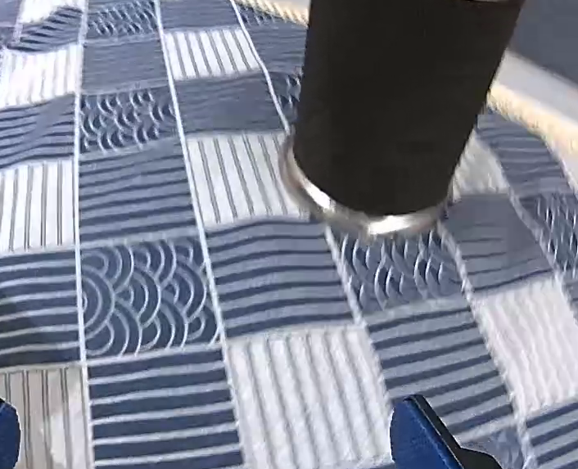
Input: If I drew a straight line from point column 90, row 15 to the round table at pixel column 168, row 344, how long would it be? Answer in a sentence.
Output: Measured in 3D, the distance from point column 90, row 15 to the round table at pixel column 168, row 344 is 0.36 m.
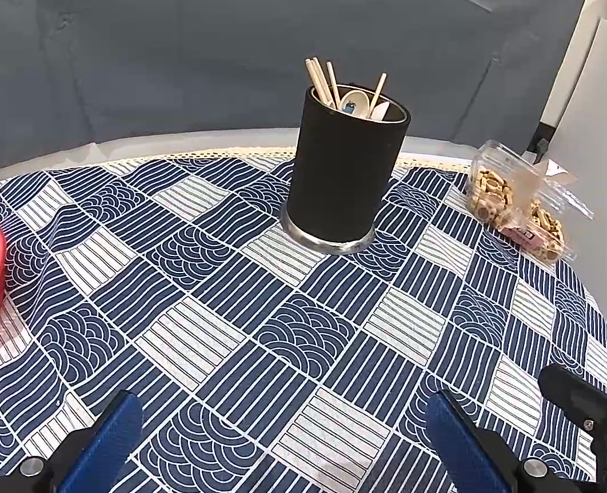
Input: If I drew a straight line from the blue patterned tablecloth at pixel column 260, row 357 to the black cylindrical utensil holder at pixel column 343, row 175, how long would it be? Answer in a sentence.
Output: Measured in 3D, the distance from the blue patterned tablecloth at pixel column 260, row 357 to the black cylindrical utensil holder at pixel column 343, row 175 is 0.19 m.
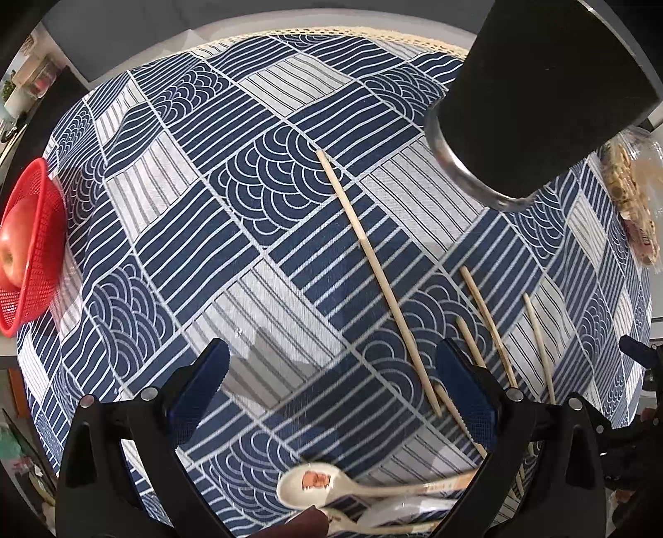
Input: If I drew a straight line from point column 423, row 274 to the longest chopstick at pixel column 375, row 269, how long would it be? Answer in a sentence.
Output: Measured in 3D, the distance from point column 423, row 274 to the longest chopstick at pixel column 375, row 269 is 0.03 m.
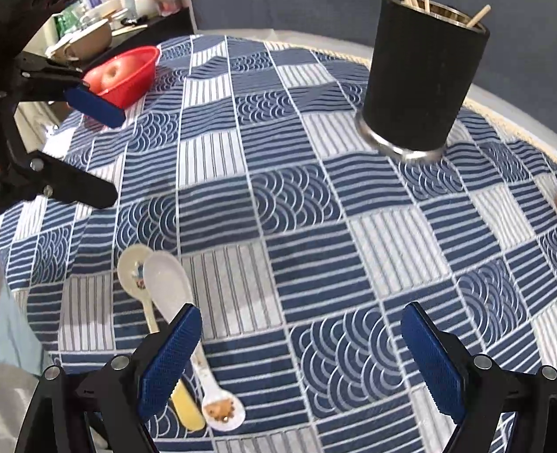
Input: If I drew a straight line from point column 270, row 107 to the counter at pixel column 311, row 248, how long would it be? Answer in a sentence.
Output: Measured in 3D, the distance from point column 270, row 107 to the counter at pixel column 311, row 248 is 0.20 m.
